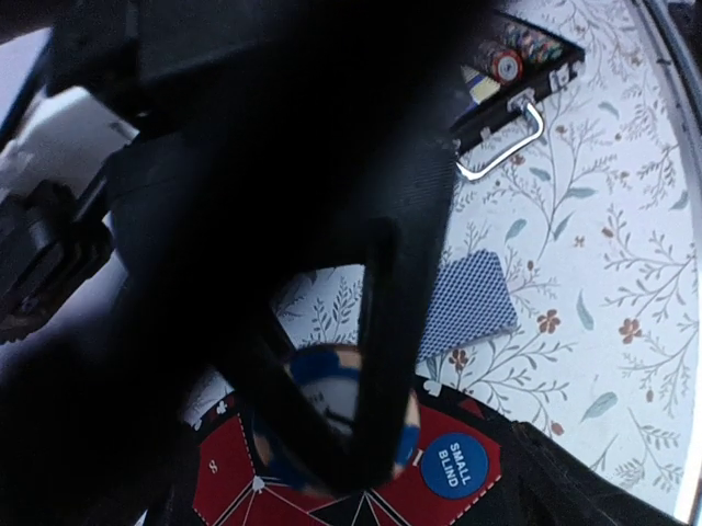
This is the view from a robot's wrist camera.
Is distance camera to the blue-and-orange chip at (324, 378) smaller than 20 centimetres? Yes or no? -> Yes.
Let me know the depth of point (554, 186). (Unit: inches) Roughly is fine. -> It's roughly 11 inches from the lens.
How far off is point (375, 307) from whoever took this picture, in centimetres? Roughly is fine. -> It's roughly 7 centimetres from the lens.
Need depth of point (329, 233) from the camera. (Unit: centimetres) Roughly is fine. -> Roughly 7 centimetres from the viewpoint.
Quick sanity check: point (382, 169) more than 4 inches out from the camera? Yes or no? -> No.
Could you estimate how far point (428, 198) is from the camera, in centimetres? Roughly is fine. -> Estimated at 7 centimetres.
